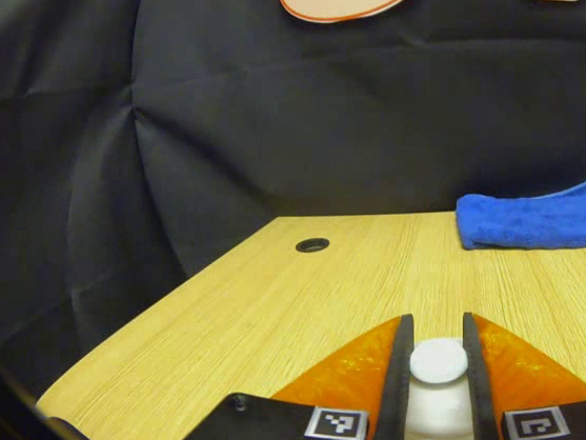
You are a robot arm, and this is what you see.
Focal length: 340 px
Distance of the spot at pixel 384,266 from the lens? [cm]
Roughly 45.3 cm
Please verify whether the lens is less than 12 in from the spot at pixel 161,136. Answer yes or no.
No
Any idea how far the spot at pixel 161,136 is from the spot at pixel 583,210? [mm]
Roughly 809 mm
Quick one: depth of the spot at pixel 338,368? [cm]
Roughly 10.7 cm
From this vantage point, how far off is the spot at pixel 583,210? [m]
Roughly 0.363 m
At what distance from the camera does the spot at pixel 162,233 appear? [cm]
Roughly 75.2 cm
